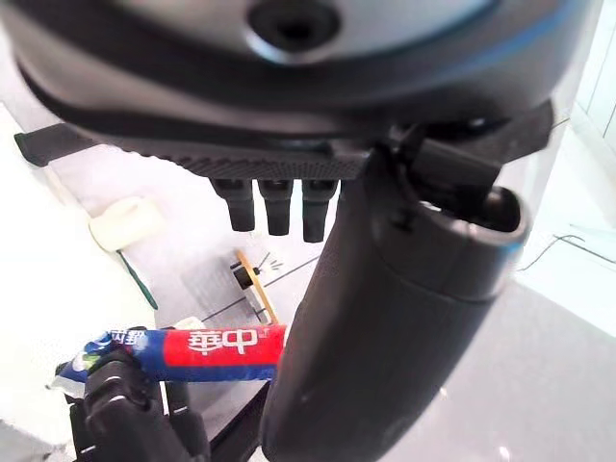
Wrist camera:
Operator: Range to point <161, 270>?
Robot: 74.7 cm
Operator: Is point <322, 297> less than 4 cm away from where the picture was taken? (yes/no)
Robot: No
Operator: Between point <240, 333> and point <223, 51>, which is at greater depth?
Robot: Point <240, 333>
Operator: Compute the depth of point <95, 218> in camera coordinates.
Robot: 60.2 cm
Operator: how about point <91, 396>, is it farther than 20 cm from the camera
(yes/no)
Robot: No
Operator: Distance of point <151, 138> from the lens?
Robot: 5.6 cm
Operator: What is the Euclidean distance between point <223, 51> and point <151, 138>?
Robot: 2.3 cm
